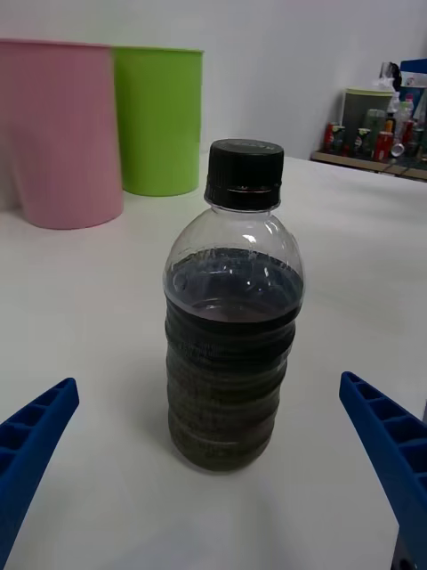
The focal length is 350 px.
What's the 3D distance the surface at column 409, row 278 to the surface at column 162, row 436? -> 34.4 centimeters
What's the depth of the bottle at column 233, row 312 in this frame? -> 14.7 centimeters
